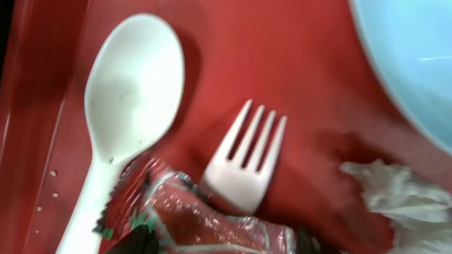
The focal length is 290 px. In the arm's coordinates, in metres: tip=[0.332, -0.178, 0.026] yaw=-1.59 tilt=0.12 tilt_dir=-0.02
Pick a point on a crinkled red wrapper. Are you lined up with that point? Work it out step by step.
Crinkled red wrapper: at (234, 250)
Where the gripper would land: (224, 212)
Gap right in the picture ≈ 0.004 m
Gap up in the picture ≈ -0.013 m
Picture right, in the arm's axes = (cos(yaw), sin(yaw)) = (cos(-1.59), sin(-1.59)) = (-0.019, -1.000)
Picture up, in the arm's axes = (-sin(yaw), cos(yaw)) = (1.000, -0.019)
Move = gap right * picture right + gap up * picture up = 0.004 * (-0.019, -1.000) + (-0.013) * (1.000, -0.019) = (-0.013, -0.004) m
New position = tip + move = (0.332, -0.178) + (-0.013, -0.004) = (0.319, -0.182) m
Distance to move = sqrt((-0.013)^2 + (-0.004)^2) = 0.014 m
Lined up (within 0.02 m)? 0.014 < 0.02, so yes
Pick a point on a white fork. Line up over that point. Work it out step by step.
White fork: at (234, 182)
Where the gripper would land: (224, 212)
Gap right in the picture ≈ 0.005 m
Gap up in the picture ≈ 0.008 m
Picture right, in the arm's axes = (cos(yaw), sin(yaw)) = (cos(-1.59), sin(-1.59)) = (-0.019, -1.000)
Picture up, in the arm's axes = (-sin(yaw), cos(yaw)) = (1.000, -0.019)
Move = gap right * picture right + gap up * picture up = 0.005 * (-0.019, -1.000) + 0.008 * (1.000, -0.019) = (0.008, -0.005) m
New position = tip + move = (0.332, -0.178) + (0.008, -0.005) = (0.340, -0.183) m
Distance to move = sqrt(0.008^2 + (-0.005)^2) = 0.009 m
Lined up to begin with (within 0.02 m)? 0.009 < 0.02, so yes
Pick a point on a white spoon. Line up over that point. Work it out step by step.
White spoon: at (135, 80)
Where the gripper would land: (224, 212)
Gap right in the picture ≈ -0.032 m
Gap up in the picture ≈ 0.048 m
Picture right, in the arm's axes = (cos(yaw), sin(yaw)) = (cos(-1.59), sin(-1.59)) = (-0.019, -1.000)
Picture up, in the arm's axes = (-sin(yaw), cos(yaw)) = (1.000, -0.019)
Move = gap right * picture right + gap up * picture up = -0.032 * (-0.019, -1.000) + 0.048 * (1.000, -0.019) = (0.049, 0.031) m
New position = tip + move = (0.332, -0.178) + (0.049, 0.031) = (0.381, -0.147) m
Distance to move = sqrt(0.049^2 + 0.031^2) = 0.058 m
Lined up to begin with (within 0.02 m)? 0.058 >= 0.02, so no
